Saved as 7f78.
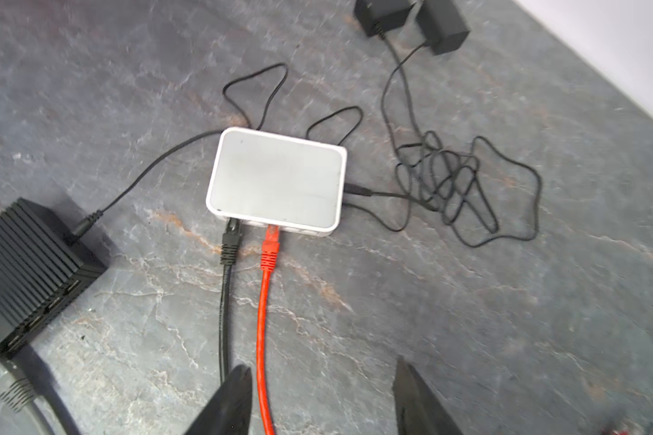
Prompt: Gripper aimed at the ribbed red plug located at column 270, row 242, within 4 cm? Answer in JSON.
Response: {"value": false}

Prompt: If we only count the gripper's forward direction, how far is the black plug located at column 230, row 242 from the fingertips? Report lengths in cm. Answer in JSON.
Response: {"value_cm": 14}

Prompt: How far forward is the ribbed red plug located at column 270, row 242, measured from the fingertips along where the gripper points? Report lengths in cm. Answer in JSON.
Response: {"value_cm": 14}

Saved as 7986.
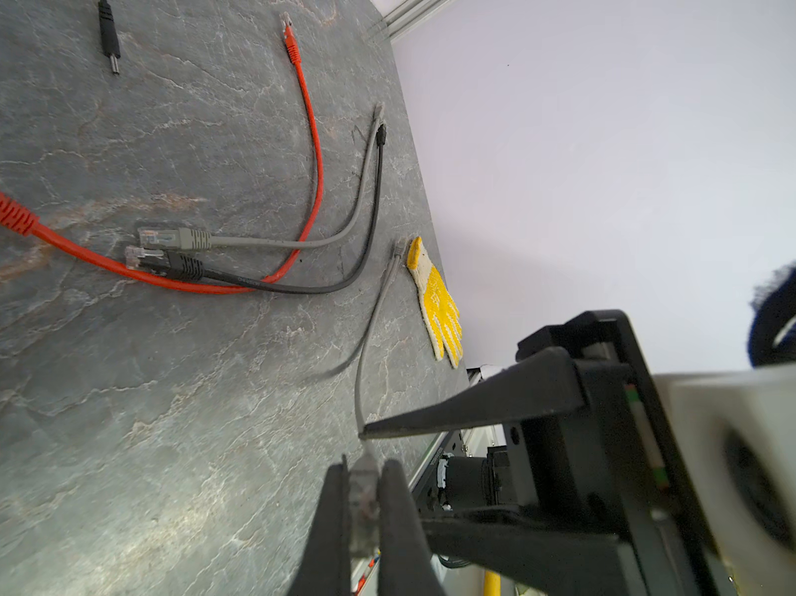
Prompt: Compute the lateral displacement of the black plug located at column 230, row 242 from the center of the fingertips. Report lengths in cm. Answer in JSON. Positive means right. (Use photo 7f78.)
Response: {"right_cm": -7}

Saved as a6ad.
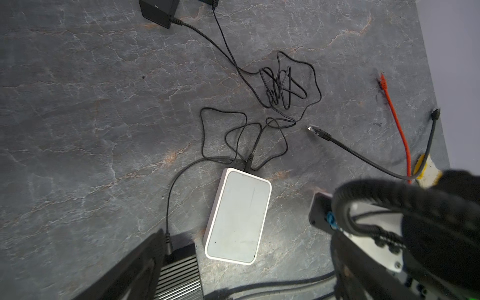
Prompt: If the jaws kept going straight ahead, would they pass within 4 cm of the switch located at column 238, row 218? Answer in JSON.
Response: {"value": false}

